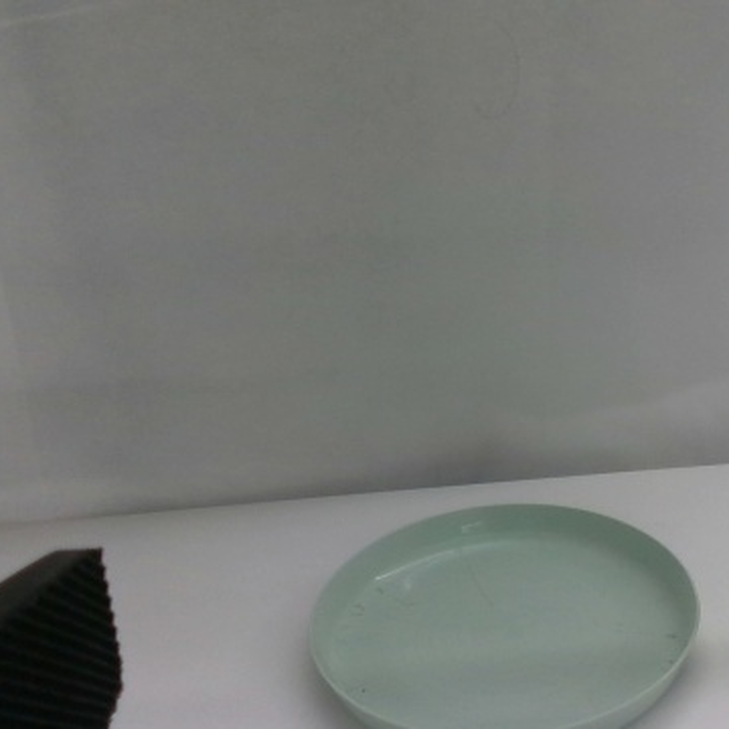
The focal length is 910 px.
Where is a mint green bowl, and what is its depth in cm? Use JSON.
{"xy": [509, 618], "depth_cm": 45.6}
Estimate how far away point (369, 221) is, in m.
0.56
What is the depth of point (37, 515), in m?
0.61
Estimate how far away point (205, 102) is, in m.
0.53
